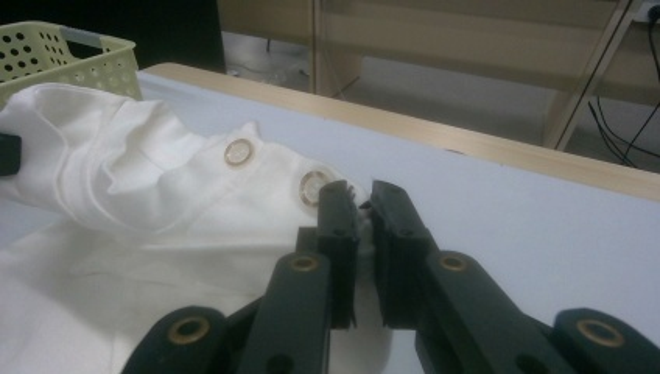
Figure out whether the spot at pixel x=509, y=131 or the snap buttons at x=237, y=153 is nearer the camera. the snap buttons at x=237, y=153
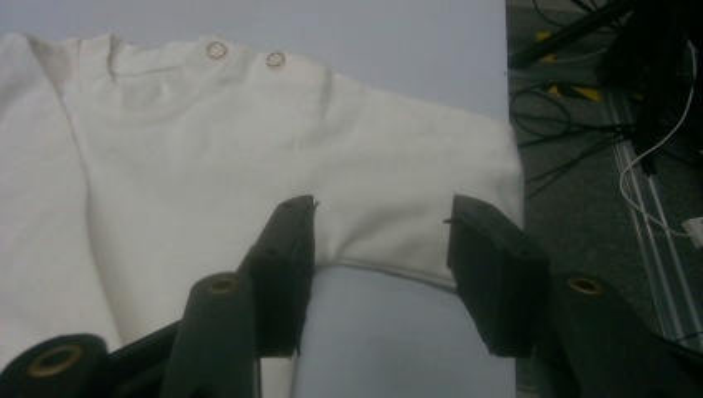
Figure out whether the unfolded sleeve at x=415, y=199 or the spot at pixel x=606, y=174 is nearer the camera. the unfolded sleeve at x=415, y=199
